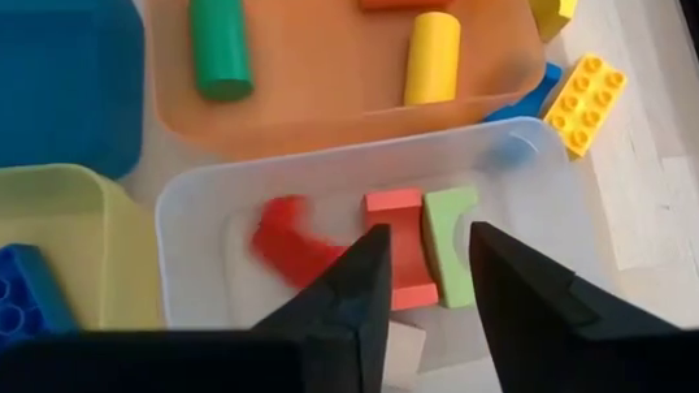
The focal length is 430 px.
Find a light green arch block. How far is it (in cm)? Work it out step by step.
Location: (450, 246)
Opposite edges: (450, 189), (450, 307)
Apparent size = 307 - 189 = 118 px
Real size ≈ 6.1 cm
Depth = focal length × real size / apparent size = 430 × 6.1 / 118 = 22.2 cm
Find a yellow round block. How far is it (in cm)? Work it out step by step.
Location: (430, 57)
Opposite edges: (408, 57), (457, 61)
Apparent size = √((457 - 408)² + (61 - 57)²) = 49 px
Real size ≈ 2.9 cm
Depth = focal length × real size / apparent size = 430 × 2.9 / 49 = 25.4 cm
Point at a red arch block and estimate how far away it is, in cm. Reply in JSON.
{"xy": [402, 250], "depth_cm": 23.4}
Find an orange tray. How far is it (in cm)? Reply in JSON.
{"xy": [172, 124], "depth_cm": 19.2}
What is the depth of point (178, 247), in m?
0.19
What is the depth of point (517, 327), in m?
0.08
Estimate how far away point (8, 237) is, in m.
0.23
